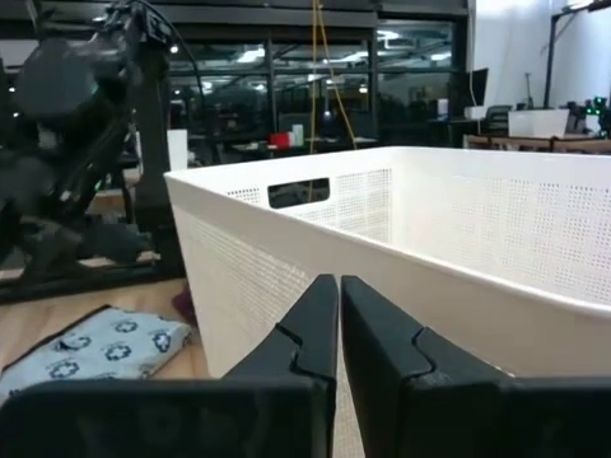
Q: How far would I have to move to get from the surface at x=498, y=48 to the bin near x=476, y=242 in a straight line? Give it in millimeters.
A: 4633 mm.
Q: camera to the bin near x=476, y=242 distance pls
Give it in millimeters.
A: 412 mm.
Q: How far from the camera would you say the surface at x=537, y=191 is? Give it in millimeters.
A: 363 mm.
